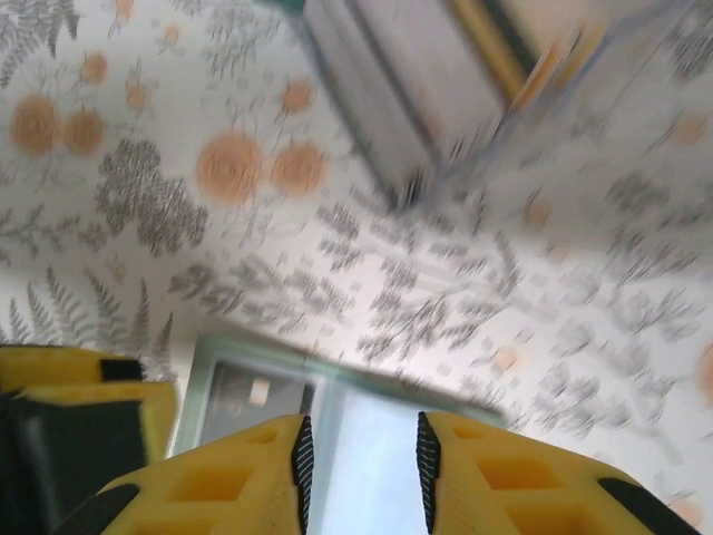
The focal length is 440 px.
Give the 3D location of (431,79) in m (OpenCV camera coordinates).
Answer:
(0.024, -0.061, 0.142)

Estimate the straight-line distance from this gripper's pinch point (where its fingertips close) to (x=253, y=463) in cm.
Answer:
3.0

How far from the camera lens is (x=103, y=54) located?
264mm

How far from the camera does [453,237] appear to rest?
20.7 centimetres

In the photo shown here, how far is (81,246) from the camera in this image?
0.27 m

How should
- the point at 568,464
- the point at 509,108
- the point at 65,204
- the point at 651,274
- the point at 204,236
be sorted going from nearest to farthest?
the point at 568,464 < the point at 509,108 < the point at 651,274 < the point at 204,236 < the point at 65,204

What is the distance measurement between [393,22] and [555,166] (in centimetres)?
9.8

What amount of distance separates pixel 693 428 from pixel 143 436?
0.22 metres

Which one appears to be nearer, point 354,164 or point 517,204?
point 517,204

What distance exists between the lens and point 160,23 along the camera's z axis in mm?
252

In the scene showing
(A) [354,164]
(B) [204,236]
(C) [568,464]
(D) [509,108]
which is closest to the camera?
(C) [568,464]

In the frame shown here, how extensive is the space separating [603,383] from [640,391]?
15mm

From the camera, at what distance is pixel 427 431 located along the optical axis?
0.08 metres

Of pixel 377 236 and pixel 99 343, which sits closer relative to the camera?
pixel 377 236

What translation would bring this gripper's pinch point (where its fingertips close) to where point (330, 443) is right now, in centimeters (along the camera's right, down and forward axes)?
(-1.5, 4.9, 11.7)

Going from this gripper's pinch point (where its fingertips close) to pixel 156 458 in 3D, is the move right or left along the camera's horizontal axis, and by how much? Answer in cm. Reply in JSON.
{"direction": "left", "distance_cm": 8.2}

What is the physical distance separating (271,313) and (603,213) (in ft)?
0.55

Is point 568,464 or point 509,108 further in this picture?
point 509,108

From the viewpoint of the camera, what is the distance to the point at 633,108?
18.6cm

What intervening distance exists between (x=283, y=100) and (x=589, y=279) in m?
0.17

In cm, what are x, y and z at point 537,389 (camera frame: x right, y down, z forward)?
(8.1, 5.5, 19.6)

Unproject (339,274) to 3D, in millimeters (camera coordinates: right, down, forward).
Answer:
(-10, 4, 222)

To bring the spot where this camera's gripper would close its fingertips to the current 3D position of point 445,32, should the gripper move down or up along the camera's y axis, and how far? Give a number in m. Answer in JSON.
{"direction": "up", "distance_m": 0.110}

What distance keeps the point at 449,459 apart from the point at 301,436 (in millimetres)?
28

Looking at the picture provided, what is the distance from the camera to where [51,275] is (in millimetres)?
273

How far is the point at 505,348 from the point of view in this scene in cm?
20.0

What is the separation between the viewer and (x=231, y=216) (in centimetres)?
23.9
